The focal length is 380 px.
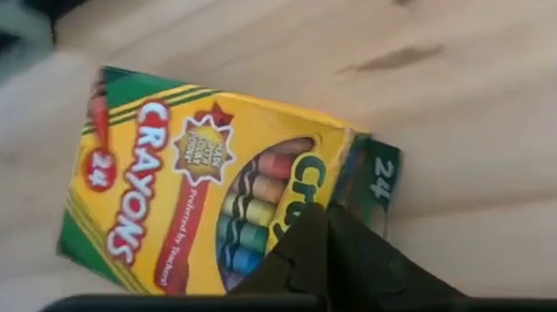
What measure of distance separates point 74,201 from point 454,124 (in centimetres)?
14.3

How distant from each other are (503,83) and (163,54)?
13.3 cm

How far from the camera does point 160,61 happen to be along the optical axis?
0.555 feet

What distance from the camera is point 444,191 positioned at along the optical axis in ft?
0.374

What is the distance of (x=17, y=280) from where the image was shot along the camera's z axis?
0.205 metres

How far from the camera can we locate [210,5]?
0.520ft

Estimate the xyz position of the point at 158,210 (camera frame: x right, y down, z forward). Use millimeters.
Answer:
(-41, 19, 133)

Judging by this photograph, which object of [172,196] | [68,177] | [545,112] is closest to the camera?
[545,112]

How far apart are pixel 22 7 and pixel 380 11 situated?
176mm

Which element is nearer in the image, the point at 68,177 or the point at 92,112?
the point at 92,112

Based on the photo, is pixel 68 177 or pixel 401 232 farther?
pixel 68 177

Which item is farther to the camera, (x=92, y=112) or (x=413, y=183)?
(x=92, y=112)

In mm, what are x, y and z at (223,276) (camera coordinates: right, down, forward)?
(-17, 37, 119)

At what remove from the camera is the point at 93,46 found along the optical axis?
190 millimetres

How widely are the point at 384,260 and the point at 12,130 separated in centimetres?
22.3

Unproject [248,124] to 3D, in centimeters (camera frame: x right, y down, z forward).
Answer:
(-0.9, -1.0, 11.9)

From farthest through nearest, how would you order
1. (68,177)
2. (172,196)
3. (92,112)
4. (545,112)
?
1. (68,177)
2. (92,112)
3. (172,196)
4. (545,112)

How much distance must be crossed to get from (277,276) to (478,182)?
0.076 metres

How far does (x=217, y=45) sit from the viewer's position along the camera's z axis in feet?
0.510

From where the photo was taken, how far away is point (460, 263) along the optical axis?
0.364ft

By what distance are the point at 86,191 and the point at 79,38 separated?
3.58 inches

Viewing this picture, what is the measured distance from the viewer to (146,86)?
14.0 centimetres

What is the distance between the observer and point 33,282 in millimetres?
200
